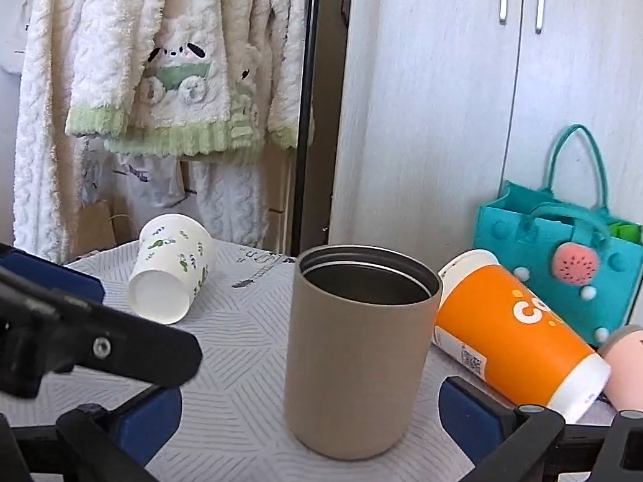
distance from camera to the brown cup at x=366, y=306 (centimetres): 20.1
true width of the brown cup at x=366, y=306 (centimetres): 7.0
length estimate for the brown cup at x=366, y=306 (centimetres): 11.8
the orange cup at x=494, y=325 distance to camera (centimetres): 29.4
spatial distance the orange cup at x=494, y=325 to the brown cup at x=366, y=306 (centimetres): 13.9
